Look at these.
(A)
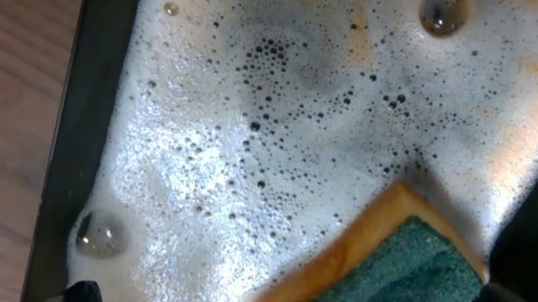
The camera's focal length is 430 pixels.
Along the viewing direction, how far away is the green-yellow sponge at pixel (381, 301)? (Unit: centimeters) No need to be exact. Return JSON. {"answer_cm": 17}
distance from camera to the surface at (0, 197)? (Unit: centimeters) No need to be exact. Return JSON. {"answer_cm": 20}
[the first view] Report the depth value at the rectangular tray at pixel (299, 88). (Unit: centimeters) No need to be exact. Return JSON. {"answer_cm": 17}
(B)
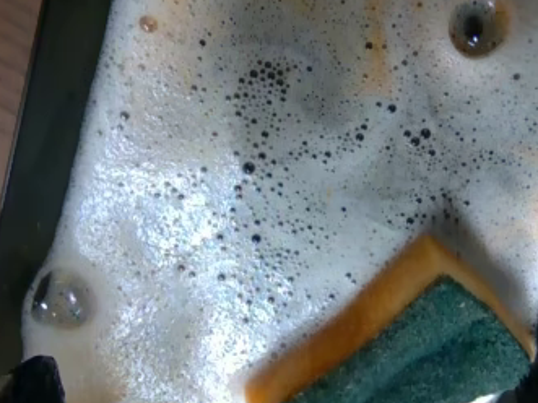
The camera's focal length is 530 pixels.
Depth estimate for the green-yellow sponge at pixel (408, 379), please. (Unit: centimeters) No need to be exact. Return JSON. {"answer_cm": 17}
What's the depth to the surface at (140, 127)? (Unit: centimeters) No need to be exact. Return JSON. {"answer_cm": 18}
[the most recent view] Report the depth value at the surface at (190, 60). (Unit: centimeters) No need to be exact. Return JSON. {"answer_cm": 17}
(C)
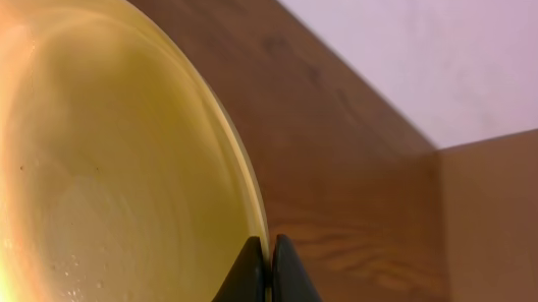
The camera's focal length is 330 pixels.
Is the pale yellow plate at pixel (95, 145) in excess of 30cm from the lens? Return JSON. {"answer": false}
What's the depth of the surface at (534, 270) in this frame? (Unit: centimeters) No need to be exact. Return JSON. {"answer_cm": 57}
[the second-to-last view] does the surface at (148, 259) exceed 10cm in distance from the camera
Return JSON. {"answer": true}
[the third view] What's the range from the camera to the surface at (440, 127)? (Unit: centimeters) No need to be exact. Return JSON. {"answer_cm": 73}
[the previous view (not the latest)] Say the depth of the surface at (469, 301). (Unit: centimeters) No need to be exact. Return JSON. {"answer_cm": 16}
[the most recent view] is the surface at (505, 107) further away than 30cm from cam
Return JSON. {"answer": true}
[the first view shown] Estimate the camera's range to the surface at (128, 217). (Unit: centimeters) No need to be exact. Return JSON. {"answer_cm": 19}
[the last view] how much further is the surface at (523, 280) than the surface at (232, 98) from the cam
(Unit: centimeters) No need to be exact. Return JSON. {"answer_cm": 19}
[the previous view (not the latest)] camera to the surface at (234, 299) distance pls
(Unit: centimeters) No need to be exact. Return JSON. {"answer_cm": 20}
